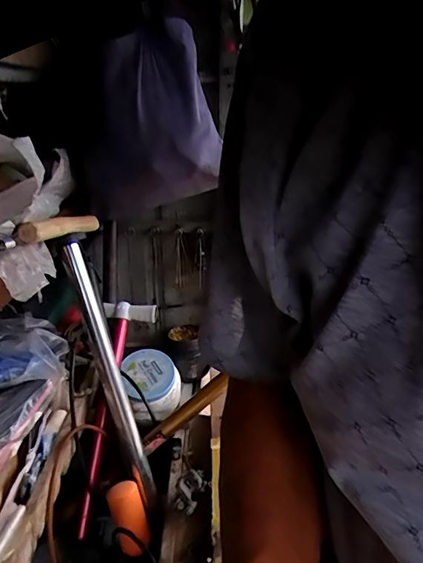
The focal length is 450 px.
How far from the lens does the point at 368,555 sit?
0.798 feet

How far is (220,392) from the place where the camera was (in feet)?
2.851

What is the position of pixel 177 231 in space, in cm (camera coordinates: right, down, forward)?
(-7.4, -11.0, 97.8)

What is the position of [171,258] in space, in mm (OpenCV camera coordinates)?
(-94, -53, 1039)

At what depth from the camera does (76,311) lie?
102.6 cm

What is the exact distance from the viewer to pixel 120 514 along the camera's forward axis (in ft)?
2.255

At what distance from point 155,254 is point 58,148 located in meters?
0.340

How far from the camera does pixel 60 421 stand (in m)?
0.784

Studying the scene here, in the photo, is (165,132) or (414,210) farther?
(165,132)

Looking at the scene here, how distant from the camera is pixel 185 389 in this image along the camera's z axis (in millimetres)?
1030

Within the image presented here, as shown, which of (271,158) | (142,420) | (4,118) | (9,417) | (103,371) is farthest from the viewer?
(142,420)

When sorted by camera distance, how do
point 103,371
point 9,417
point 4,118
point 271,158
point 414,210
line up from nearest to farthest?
point 414,210 < point 271,158 < point 4,118 < point 9,417 < point 103,371

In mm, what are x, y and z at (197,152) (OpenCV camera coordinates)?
(-24, -217, 752)

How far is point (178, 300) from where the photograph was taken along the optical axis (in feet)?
3.584

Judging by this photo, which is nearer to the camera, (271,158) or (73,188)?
(271,158)

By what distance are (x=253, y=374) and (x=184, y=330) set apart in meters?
0.740

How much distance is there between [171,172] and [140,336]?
0.504 m

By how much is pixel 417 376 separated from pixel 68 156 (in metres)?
0.740

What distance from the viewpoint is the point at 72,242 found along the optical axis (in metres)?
0.689

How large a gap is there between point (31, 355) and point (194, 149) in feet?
1.404

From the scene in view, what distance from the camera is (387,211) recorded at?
0.575 ft

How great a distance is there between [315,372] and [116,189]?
68.3 cm

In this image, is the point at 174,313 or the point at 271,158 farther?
the point at 174,313
